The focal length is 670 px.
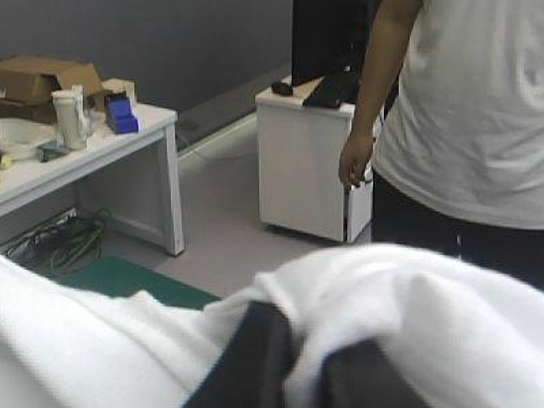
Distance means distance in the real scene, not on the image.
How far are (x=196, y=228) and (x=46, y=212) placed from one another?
23.60 inches

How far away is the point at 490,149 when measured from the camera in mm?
1116

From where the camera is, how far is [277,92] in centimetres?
252.4

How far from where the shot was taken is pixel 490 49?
1.044 meters

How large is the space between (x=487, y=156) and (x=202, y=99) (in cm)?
255.4

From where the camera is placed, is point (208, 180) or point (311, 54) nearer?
point (311, 54)

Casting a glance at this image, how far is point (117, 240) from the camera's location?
8.882 ft

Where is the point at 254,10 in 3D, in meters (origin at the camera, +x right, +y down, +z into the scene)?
(-0.099, -1.087, 3.702)

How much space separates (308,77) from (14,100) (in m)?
1.036

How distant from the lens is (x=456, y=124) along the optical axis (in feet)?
3.709

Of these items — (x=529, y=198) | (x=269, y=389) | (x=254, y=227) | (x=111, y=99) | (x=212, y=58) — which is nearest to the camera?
(x=269, y=389)

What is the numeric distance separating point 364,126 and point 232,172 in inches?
76.63

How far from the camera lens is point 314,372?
0.096 metres

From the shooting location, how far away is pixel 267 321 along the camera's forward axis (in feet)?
0.347

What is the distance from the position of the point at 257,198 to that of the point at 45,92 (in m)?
1.104

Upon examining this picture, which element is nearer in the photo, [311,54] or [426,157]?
[426,157]

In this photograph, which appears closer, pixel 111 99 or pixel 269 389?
pixel 269 389

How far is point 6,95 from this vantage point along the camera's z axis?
2253mm

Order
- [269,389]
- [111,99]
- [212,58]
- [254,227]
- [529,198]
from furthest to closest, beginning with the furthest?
1. [212,58]
2. [254,227]
3. [111,99]
4. [529,198]
5. [269,389]

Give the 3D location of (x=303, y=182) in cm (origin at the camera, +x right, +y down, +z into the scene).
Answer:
(12.0, -8.4, 256.9)

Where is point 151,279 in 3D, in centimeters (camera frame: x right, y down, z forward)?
(-20.1, 12.6, 113.6)

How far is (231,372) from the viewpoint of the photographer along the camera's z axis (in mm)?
91

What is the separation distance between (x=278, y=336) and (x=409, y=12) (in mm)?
1221
